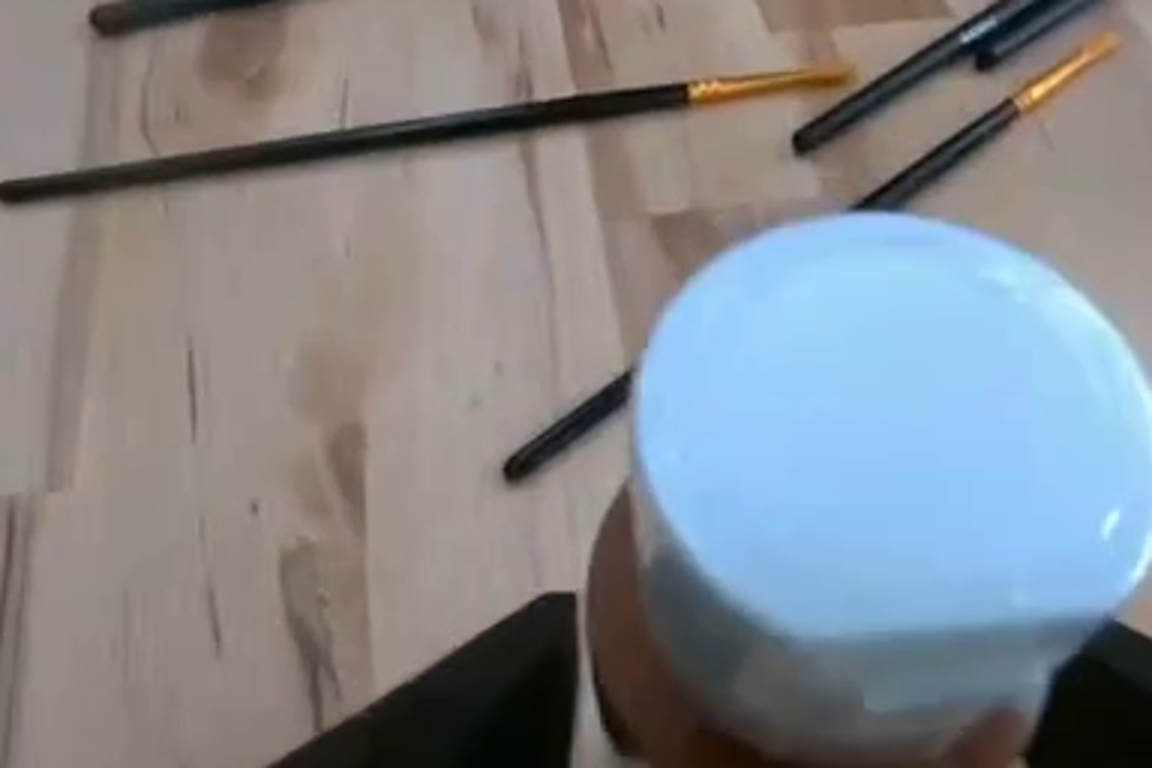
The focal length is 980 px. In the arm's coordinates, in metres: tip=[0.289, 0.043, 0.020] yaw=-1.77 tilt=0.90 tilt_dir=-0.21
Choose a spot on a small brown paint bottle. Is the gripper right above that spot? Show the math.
Small brown paint bottle: at (865, 592)
Where the gripper would land: (783, 710)
Gap right in the image ~ -0.004 m
Gap up in the image ~ -0.022 m (as if seen from straight overhead; perspective puts the point's pixel above the landing spot)
Image right, in the arm's axes = (cos(yaw), sin(yaw)) = (cos(-1.77), sin(-1.77)) = (-0.198, -0.980)
Image up, in the arm's axes = (-sin(yaw), cos(yaw)) = (0.980, -0.198)
Move = gap right * image right + gap up * image up = -0.004 * (-0.198, -0.980) + (-0.022) * (0.980, -0.198) = (-0.021, 0.008) m
Goal = tip + move = (0.289, 0.043) + (-0.021, 0.008) = (0.268, 0.051) m
Length of the move = sqrt((-0.021)**2 + 0.008**2) = 0.022 m
Lined up (within 0.02 m)? 0.022 >= 0.02, so no
